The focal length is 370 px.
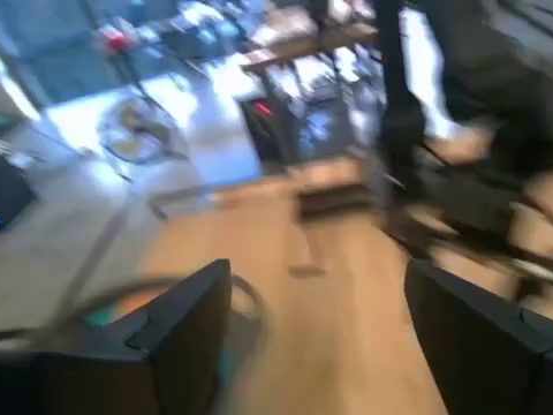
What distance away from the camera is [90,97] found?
4.435 m

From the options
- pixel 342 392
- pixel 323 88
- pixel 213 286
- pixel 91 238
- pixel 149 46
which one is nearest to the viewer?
pixel 213 286

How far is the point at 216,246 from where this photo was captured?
449mm

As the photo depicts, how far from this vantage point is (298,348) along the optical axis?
1.556 feet

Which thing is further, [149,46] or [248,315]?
[149,46]

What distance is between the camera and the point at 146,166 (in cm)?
313.3

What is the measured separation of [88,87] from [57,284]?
294.1 centimetres

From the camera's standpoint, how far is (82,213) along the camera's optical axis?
2.820 m

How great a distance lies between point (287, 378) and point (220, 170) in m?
2.356

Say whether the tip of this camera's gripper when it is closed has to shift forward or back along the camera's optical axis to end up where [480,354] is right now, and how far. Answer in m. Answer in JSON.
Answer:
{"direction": "back", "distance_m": 0.039}

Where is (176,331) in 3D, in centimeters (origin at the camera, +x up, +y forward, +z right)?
(-2.2, 6.6, -1.7)

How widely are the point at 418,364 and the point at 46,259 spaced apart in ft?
8.621

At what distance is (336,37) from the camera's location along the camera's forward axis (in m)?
1.602

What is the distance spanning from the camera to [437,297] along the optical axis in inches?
3.38

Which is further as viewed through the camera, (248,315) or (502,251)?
(248,315)

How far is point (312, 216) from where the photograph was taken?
68.0 cm

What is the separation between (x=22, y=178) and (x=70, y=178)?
40.8 cm

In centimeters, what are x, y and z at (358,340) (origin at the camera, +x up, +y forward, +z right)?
(-16.5, 45.8, 10.2)

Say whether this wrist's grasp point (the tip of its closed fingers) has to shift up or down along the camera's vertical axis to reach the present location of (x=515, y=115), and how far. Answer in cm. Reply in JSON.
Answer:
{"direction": "up", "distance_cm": 9.3}

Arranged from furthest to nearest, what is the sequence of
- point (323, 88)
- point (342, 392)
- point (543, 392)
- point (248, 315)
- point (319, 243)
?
point (323, 88) → point (319, 243) → point (342, 392) → point (248, 315) → point (543, 392)

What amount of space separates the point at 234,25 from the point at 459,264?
11.883ft

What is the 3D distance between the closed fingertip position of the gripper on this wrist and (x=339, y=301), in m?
0.425

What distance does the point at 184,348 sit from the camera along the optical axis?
70mm

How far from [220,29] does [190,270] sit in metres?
3.660

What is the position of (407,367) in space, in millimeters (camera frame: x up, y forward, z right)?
(-181, 414, 148)

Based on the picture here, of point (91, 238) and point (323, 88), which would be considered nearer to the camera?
point (91, 238)

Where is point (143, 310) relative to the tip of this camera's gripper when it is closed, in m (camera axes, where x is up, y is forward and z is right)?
(0.000, -0.036, -0.040)
